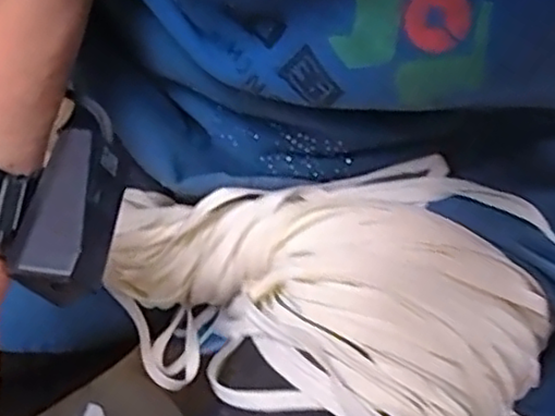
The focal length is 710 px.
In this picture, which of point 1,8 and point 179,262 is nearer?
point 1,8

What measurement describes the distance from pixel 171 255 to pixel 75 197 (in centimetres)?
12.9

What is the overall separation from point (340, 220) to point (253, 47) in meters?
0.096

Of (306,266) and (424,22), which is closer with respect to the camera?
(424,22)

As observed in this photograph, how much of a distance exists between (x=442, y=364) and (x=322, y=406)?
0.060 m

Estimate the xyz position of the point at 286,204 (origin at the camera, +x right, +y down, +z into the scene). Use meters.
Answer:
(0.004, -0.002, 0.375)

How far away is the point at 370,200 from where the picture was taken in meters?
0.367

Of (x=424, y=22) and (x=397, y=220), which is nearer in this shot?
(x=424, y=22)

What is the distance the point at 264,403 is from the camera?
328mm

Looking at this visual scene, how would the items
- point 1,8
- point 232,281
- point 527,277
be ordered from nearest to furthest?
point 1,8 → point 527,277 → point 232,281

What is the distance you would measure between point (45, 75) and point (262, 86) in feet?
0.314

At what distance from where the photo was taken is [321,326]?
13.61 inches

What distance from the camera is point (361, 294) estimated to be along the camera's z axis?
340 mm

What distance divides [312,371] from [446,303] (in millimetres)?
71

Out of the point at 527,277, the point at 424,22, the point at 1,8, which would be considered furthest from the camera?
the point at 527,277

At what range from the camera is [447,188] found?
0.366 metres

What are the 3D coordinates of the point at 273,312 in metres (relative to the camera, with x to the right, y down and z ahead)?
(-0.002, 0.054, 0.370)

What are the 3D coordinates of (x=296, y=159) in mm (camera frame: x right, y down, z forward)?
(10, -27, 398)

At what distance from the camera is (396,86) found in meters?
0.291

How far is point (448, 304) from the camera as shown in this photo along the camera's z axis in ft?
1.108

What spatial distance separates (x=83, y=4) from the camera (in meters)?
0.325

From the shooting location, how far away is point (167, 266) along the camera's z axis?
398 mm

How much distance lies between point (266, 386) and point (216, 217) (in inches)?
4.03
